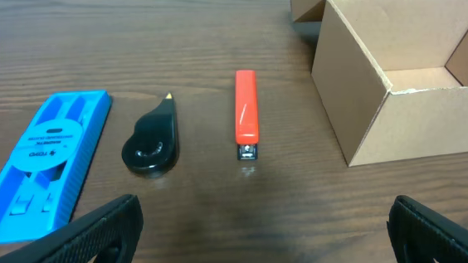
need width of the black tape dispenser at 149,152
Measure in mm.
56 mm
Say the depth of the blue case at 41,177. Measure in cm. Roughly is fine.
21 cm
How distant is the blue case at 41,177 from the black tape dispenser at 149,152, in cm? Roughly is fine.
8 cm
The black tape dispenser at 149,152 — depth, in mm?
231 mm
